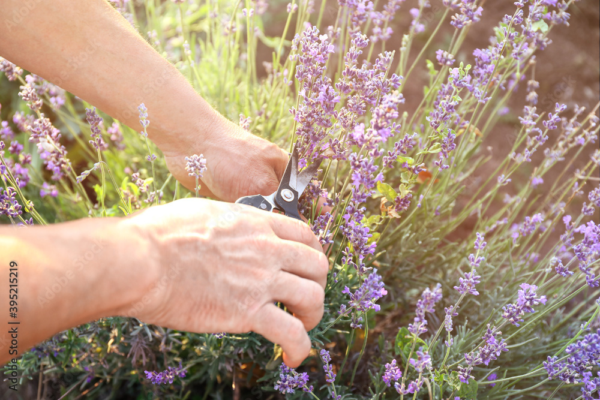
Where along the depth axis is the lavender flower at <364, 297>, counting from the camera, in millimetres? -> 351mm or so.
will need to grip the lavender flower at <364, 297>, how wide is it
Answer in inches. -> roughly 1.0in
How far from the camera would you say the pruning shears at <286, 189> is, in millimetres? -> 394mm or so.
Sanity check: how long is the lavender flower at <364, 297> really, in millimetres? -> Approximately 37mm.
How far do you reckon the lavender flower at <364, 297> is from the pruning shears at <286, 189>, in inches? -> Around 3.9in.
